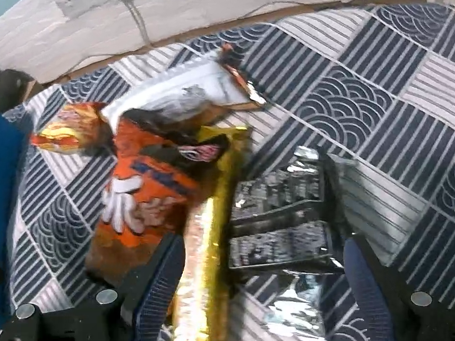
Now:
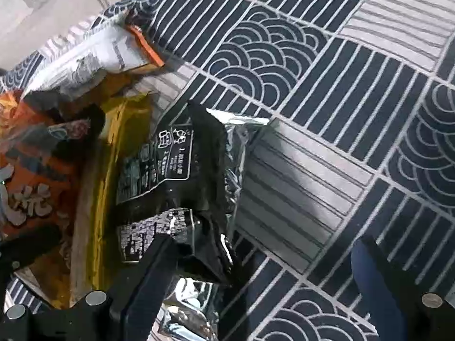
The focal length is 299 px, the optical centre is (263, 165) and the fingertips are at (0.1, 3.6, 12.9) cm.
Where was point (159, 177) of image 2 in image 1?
[296, 198]
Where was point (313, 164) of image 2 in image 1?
[384, 195]
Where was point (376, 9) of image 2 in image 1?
[427, 79]
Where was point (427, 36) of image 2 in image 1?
out of view
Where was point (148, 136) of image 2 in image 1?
[244, 163]
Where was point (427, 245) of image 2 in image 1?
out of view
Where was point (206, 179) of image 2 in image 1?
[334, 202]
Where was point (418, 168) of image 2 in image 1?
out of view
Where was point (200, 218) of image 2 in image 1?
[333, 230]
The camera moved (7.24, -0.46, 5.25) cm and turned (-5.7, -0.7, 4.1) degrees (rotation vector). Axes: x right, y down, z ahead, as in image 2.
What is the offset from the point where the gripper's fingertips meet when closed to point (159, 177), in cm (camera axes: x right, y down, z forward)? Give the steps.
In image 1: (296, 198)
Lens distortion: small
Corrected for the turn = (296, 198) rotated by (5.7, 0.7, -4.1) degrees = (301, 166)
Shift in x = 301 - 159 = 142 px
Pixels from centre = 301 - 263 = 38 px
Depth = (focal length * move right - pixels from centre * move ahead) / shift = (299 * 7.24 - 38 * 5.25) / 142 = (2164.76 - 199.5) / 142 = 1965.26 / 142 = 13.8 cm
Right of the camera: about -5.0 cm
Down from the camera: about 0.6 cm
Offset = (right, down, depth) - fingertips = (-5.0, 0.6, 13.8) - (0.1, 3.6, 12.9) = (-5.1, -3.0, 0.9) cm
If I closed now, would that point be between the fingertips? no
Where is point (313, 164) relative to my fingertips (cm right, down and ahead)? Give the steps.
In image 1: (384, 195)
Lens distortion: too large to triangulate
Depth: about 17.3 cm
Right of the camera = (x - centre x) * depth / focal length = (313 - 263) * 17.3 / 299 = 2.9 cm
Down from the camera = (y - centre y) * depth / focal length = (164 - 165) * 17.3 / 299 = -0.1 cm
Offset = (right, down, depth) - fingertips = (2.9, -0.1, 17.3) - (0.1, 3.6, 12.9) = (2.8, -3.7, 4.4) cm
If I closed now, would that point be between the fingertips? no
